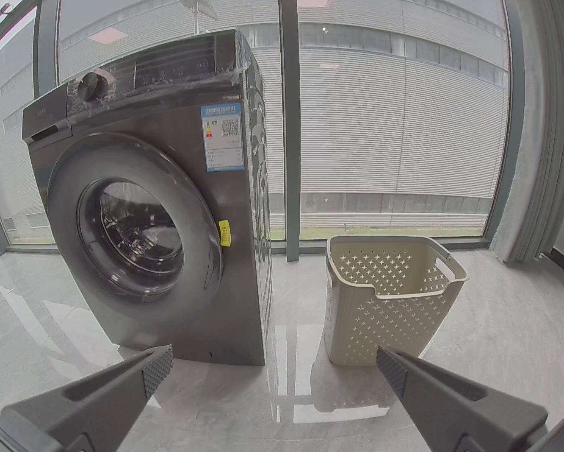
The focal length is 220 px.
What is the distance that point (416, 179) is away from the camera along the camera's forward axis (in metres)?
1.139

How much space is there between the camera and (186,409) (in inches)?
18.36

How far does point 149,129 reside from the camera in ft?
1.091

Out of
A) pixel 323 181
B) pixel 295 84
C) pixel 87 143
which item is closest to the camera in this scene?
pixel 87 143

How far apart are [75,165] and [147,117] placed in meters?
0.228

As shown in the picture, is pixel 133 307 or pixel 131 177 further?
pixel 133 307

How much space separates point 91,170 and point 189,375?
2.098 feet

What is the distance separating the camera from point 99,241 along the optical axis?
46.3cm

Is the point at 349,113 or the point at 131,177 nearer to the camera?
the point at 131,177

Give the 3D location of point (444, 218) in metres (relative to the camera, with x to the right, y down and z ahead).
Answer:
(1.063, -0.061, 1.255)

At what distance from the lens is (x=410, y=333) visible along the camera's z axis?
21.10 inches

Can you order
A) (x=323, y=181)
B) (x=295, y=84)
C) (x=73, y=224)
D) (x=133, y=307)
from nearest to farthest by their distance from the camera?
(x=73, y=224) → (x=133, y=307) → (x=295, y=84) → (x=323, y=181)

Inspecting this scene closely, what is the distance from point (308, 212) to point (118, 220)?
3.037 ft

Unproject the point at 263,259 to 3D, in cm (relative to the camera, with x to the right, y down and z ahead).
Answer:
(-4.6, 8.4, 54.9)

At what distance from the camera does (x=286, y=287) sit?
0.993m

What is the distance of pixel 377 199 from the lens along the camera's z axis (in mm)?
1190

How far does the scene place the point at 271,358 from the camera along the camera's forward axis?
2.128ft

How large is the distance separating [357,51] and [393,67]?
202mm

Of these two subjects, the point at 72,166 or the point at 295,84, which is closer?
the point at 72,166

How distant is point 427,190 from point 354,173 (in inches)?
19.11

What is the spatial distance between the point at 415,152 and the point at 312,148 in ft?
1.888

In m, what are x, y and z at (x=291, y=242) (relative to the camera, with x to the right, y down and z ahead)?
(0.047, 0.087, 1.145)

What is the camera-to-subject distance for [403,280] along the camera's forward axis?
0.727m
